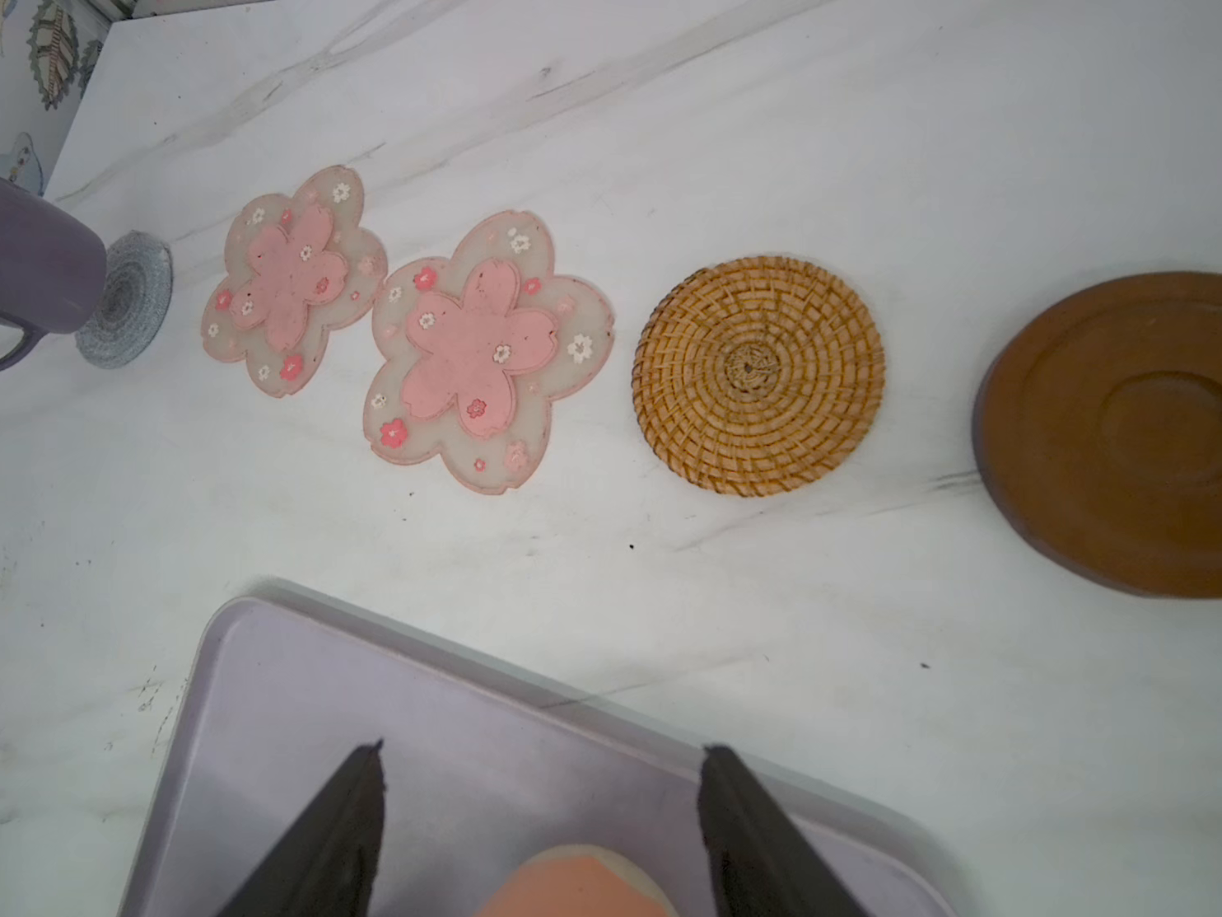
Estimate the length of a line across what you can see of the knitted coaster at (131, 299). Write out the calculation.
Actual span ≈ 10.6 cm
Edges: (103, 368), (153, 236)
Span in pixels = sqrt((153 - 103)^2 + (368 - 236)^2) = 141 px
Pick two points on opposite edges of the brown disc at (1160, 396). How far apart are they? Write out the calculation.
Actual span ≈ 10.9 cm
Edges: (1160, 273), (1160, 596)
Span in pixels = 596 - 273 = 323 px
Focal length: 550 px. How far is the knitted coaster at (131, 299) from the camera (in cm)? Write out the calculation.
Depth = focal length * actual span / span in pixels = 550 * 10.6 / 141 = 41.3 cm
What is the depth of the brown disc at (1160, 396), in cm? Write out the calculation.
Depth = focal length * actual span / span in pixels = 550 * 10.9 / 323 = 18.6 cm
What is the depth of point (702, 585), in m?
0.246
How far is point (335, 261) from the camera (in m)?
0.367
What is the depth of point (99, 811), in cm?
34.7
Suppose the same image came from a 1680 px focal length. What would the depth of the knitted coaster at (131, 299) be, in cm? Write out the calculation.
Depth = focal length * actual span / span in pixels = 1680 * 10.6 / 141 = 126.3 cm
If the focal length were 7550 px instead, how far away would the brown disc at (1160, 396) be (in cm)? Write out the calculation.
Depth = focal length * actual span / span in pixels = 7550 * 10.9 / 323 = 254.8 cm
